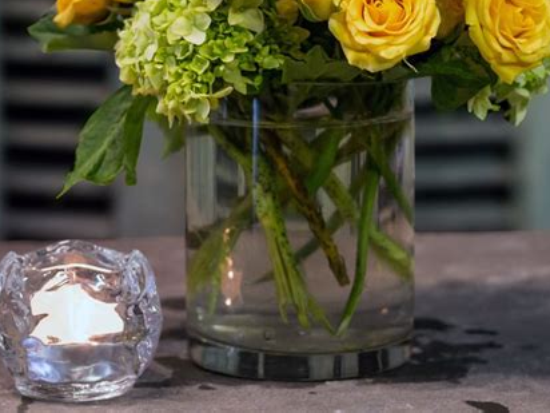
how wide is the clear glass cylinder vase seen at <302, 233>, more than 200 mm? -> No
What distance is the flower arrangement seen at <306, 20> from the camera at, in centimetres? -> Roughly 118.5 cm
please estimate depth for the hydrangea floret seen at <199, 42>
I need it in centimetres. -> Roughly 115.5 cm
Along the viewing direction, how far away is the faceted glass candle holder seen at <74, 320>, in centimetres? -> Roughly 118.6 cm
